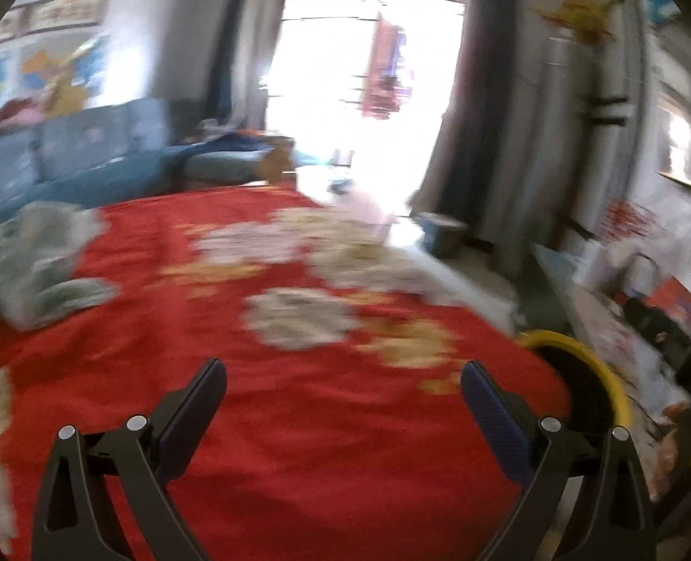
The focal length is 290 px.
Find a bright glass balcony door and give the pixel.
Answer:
(361, 91)

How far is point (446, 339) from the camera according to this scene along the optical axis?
296 millimetres

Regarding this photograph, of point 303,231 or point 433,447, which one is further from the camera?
point 303,231

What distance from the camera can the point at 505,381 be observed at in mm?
247

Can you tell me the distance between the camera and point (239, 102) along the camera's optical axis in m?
2.170

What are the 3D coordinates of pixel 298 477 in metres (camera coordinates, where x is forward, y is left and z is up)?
(0.152, 0.030, -0.126)

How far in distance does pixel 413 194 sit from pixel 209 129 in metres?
1.864

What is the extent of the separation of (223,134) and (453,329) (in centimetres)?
254.3

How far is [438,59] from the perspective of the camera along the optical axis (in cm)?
206.1

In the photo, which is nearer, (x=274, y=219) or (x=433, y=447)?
(x=433, y=447)

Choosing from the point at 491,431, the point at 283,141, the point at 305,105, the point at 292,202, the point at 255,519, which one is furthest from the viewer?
the point at 305,105

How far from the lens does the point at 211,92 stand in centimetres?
206.1

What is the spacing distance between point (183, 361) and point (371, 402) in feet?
0.539

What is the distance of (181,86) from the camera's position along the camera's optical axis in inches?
90.07

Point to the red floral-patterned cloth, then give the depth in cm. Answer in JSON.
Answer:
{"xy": [300, 444], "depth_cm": 17.5}

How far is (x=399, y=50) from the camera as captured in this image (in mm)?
2110

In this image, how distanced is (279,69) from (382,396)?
2993 mm

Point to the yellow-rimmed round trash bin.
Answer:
[606,374]

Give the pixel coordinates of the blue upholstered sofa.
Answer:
(87,162)

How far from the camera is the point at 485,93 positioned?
1.524 meters

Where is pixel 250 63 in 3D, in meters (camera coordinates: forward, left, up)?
(2.071, 0.900, 2.062)
